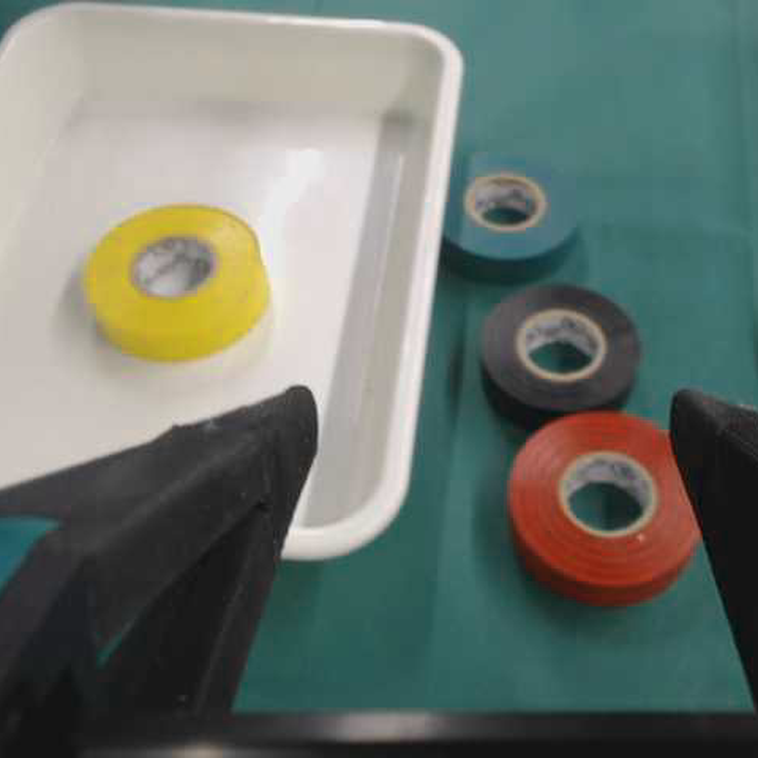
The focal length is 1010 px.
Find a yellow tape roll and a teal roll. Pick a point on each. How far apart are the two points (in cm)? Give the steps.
Yellow tape roll: pixel (176, 285), depth ≈ 44.4 cm
Teal roll: pixel (512, 213), depth ≈ 48.2 cm
Offset across the image ≈ 15.4 cm
Depth offset = 48.2 - 44.4 = 3.8 cm
Total distance = √(offset across the image² + depth offset²) = √(15.4² + 3.8²) = 15.9 cm
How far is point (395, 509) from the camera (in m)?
0.339
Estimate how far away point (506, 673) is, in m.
0.351
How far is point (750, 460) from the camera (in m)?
0.125
